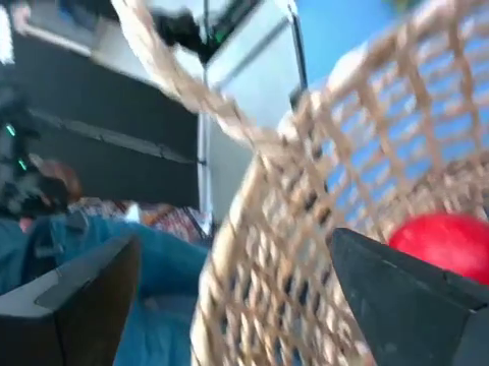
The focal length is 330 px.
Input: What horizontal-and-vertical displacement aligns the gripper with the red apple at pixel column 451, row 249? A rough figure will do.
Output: Approximately 151 millimeters to the right and 58 millimeters down.
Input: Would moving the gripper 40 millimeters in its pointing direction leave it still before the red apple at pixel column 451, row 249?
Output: Yes
